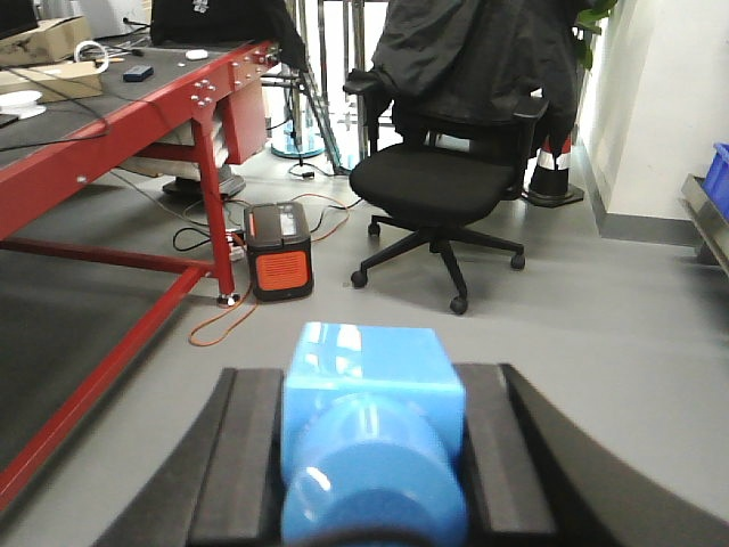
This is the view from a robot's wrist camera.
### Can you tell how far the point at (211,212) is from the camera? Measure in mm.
1773 mm.

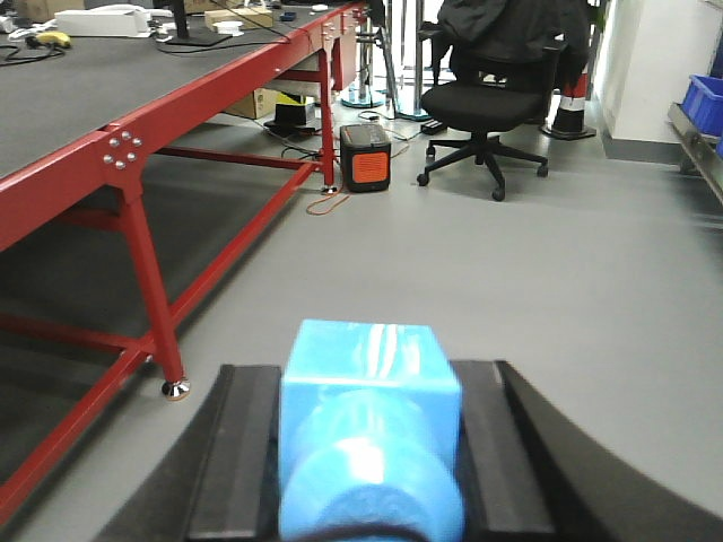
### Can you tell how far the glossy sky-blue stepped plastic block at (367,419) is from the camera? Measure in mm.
83 mm.

